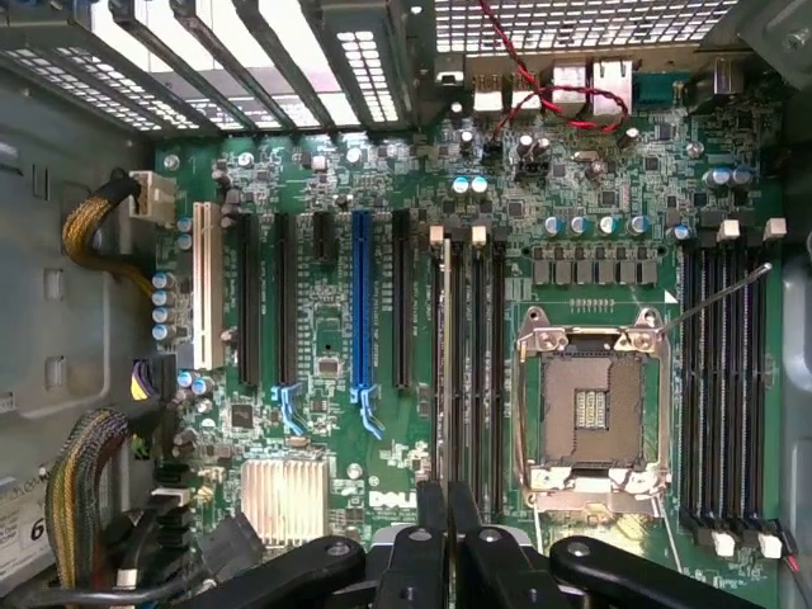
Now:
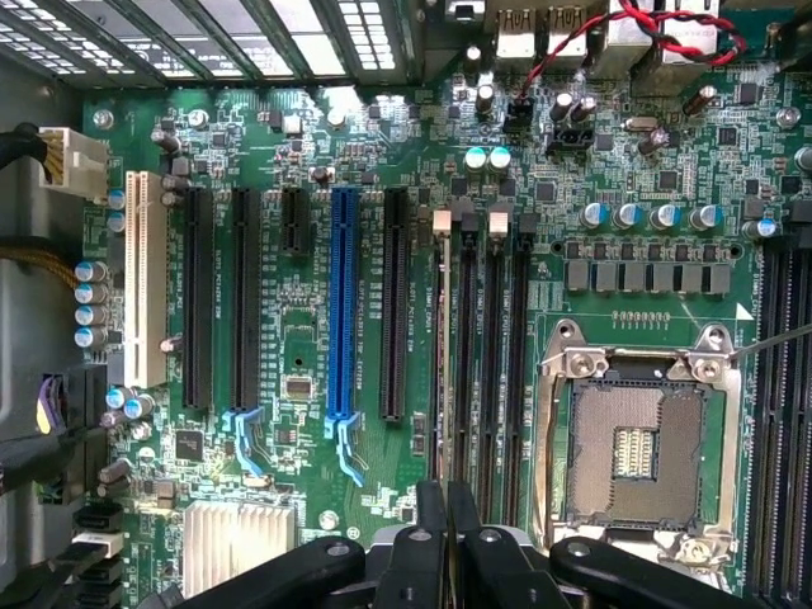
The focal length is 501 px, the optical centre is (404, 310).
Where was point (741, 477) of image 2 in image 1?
[674, 425]
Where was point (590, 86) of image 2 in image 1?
[547, 128]
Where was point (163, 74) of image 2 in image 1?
[217, 126]
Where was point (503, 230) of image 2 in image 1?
[482, 239]
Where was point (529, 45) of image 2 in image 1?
[498, 100]
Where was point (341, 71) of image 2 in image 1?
[356, 122]
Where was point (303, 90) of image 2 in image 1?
[327, 136]
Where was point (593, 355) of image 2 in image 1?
[555, 333]
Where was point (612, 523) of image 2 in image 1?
[575, 464]
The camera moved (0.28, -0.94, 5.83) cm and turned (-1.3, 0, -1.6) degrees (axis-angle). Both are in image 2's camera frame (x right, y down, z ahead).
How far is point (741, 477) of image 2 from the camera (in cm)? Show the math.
In image 1: (674, 425)
Lens distortion: small
Without the rotation = (674, 425) rotated by (1.3, 0, 1.6) degrees = (669, 421)
Shift in x = 669 - 741 = -72 px
Pixels from centre = 669 - 404 = 265 px
Depth = (focal length × move right - pixels from centre × move ahead) / shift = (501 × 0.28 - 265 × 5.83) / (-72) = (140.28 - 1544.95) / (-72) = -1404.67 / (-72) = 19.5 cm
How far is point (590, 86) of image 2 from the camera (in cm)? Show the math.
In image 1: (547, 128)
Lens distortion: small
Without the rotation = (547, 128) rotated by (1.3, 0, 1.6) degrees = (553, 119)
Shift in x = 553 - 590 = -37 px
Pixels from centre = 553 - 404 = 149 px
Depth = (focal length × move right - pixels from centre × move ahead) / shift = (501 × 0.28 - 149 × 5.83) / (-37) = (140.28 - 868.67) / (-37) = -728.39 / (-37) = 19.7 cm
